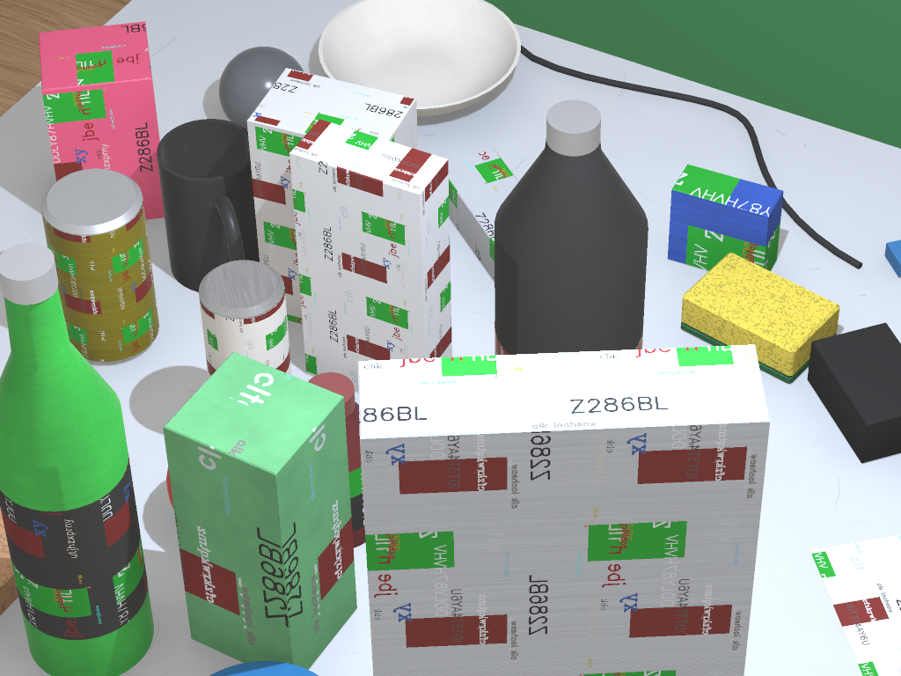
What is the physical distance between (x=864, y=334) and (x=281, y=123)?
407mm

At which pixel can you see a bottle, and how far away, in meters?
(67, 488), 1.364 meters

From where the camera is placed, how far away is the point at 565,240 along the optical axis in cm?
138.2

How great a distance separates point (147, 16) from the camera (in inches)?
77.52

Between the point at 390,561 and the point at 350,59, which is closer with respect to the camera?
the point at 390,561

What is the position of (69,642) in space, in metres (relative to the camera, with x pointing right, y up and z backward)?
(-0.223, -0.178, -1.452)

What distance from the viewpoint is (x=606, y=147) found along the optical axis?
1840 millimetres

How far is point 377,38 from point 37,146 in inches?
10.89

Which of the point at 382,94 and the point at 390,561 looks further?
the point at 382,94

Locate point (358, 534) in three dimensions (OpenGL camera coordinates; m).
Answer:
(-0.057, -0.123, -1.548)

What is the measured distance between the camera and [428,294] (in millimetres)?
1571

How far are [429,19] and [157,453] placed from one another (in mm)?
486

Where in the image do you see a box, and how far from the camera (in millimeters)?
(861, 387), 1599 millimeters

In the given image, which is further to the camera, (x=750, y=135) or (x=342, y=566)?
(x=750, y=135)

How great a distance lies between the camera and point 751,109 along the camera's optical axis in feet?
6.136

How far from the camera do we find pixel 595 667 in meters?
1.360

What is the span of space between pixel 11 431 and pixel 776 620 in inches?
18.83

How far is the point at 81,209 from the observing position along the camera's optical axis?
5.275ft

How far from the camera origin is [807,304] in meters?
1.664
